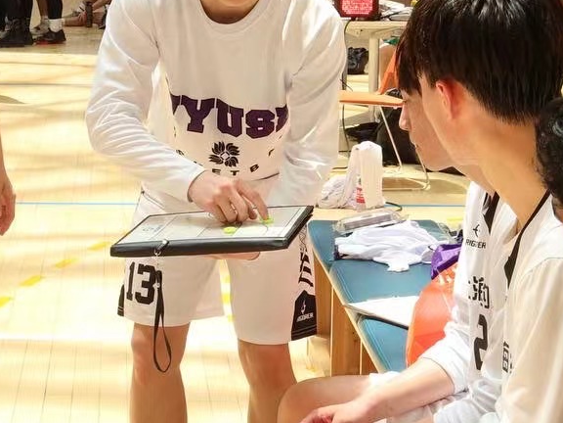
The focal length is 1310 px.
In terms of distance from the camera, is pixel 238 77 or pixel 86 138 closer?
pixel 238 77

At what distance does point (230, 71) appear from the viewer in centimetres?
290

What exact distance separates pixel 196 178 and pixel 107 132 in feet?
0.99

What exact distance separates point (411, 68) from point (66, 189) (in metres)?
4.84

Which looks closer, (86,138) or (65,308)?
(65,308)

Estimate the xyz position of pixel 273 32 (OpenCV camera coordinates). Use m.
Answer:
(-0.02, -0.39, 2.89)

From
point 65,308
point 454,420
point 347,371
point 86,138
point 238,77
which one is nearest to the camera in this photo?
point 454,420

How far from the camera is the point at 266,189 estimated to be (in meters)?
2.99

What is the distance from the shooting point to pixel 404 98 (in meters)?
2.21

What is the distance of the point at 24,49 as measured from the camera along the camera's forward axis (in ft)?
39.6

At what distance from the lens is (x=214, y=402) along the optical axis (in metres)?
3.90

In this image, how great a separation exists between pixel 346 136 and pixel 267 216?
5.23m

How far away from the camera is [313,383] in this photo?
8.33ft

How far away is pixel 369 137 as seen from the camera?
7.61 m

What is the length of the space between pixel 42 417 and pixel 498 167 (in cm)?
218

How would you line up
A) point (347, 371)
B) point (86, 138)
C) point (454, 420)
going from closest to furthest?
point (454, 420), point (347, 371), point (86, 138)

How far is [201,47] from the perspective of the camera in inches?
114

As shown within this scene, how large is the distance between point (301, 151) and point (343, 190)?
2598 mm

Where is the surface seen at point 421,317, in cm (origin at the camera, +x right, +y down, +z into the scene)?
(28, 21, 266)

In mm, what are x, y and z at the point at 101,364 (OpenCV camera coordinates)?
(-575, 487, 4192)

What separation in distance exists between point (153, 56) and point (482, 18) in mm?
1225

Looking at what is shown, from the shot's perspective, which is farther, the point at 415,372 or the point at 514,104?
the point at 415,372

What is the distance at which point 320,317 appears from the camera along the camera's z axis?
4505 millimetres
